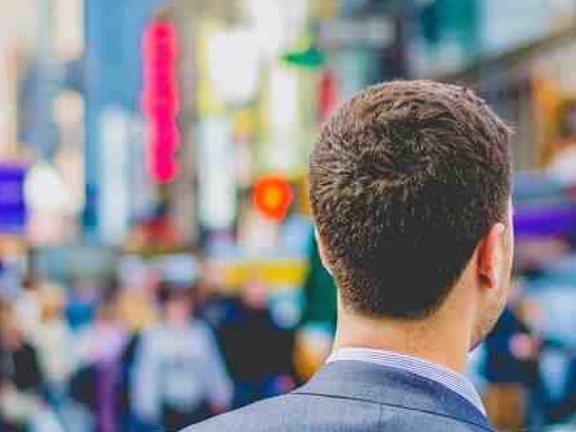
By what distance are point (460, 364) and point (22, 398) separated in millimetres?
8984

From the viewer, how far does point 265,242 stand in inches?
2465

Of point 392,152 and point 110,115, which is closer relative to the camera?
point 392,152

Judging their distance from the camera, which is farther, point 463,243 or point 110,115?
point 110,115

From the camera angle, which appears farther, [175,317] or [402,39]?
[402,39]

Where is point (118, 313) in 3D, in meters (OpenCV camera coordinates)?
(-1.56, 0.90, 12.94)

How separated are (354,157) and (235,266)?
1407 inches

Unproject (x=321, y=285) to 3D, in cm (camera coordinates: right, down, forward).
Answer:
(24, 48, 972)

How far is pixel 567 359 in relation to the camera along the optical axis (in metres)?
15.2

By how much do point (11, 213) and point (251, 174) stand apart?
37078mm

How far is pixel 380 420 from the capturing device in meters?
1.82

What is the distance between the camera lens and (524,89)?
39.5 m

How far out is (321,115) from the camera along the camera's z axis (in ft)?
158

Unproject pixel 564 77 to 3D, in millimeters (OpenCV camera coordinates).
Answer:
(7024, -3513, 35427)

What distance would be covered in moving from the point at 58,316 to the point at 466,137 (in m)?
10.8

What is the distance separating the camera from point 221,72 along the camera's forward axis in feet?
146

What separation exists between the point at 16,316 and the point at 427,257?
9377mm

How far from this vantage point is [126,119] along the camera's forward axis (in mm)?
66133

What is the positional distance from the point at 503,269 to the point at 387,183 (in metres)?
0.28

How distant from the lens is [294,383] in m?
10.8

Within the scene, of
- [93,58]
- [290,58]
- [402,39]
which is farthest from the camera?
[93,58]

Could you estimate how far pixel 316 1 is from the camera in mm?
42084

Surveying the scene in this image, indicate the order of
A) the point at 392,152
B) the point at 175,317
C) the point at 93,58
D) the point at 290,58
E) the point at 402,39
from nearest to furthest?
the point at 392,152 < the point at 175,317 < the point at 402,39 < the point at 290,58 < the point at 93,58
